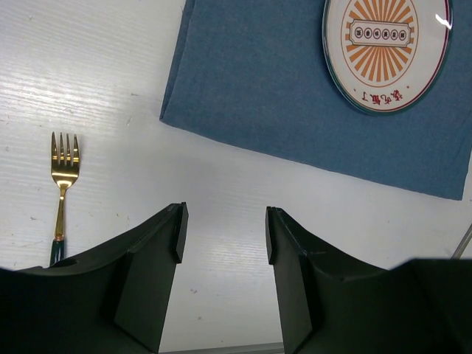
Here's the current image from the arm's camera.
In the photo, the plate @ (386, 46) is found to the right of the gripper.
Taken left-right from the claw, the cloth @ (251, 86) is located 0.8 inches to the right.
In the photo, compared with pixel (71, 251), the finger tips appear higher.
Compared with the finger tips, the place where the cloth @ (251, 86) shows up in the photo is higher.
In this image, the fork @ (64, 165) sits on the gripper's left.
